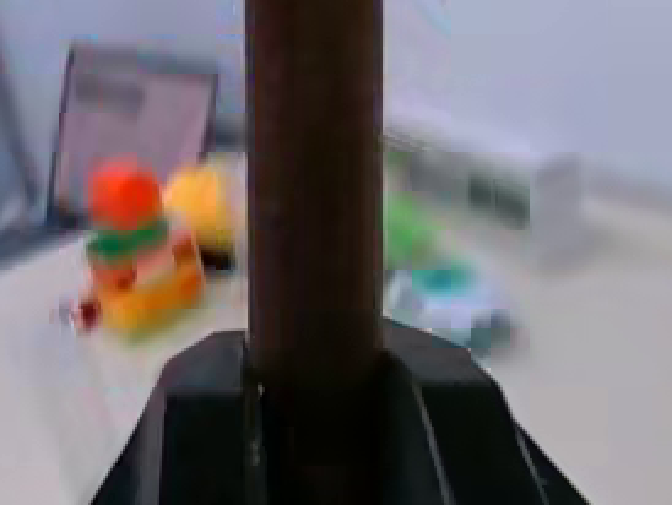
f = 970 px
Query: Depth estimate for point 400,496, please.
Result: approximately 77 millimeters
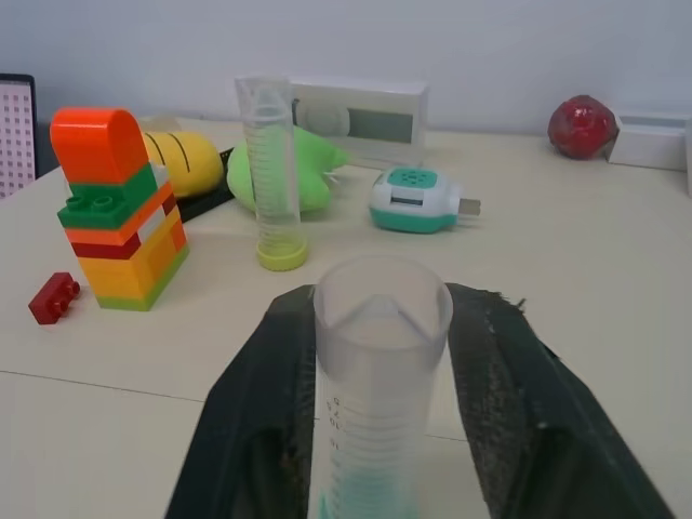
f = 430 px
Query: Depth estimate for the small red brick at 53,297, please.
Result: approximately 262 millimeters
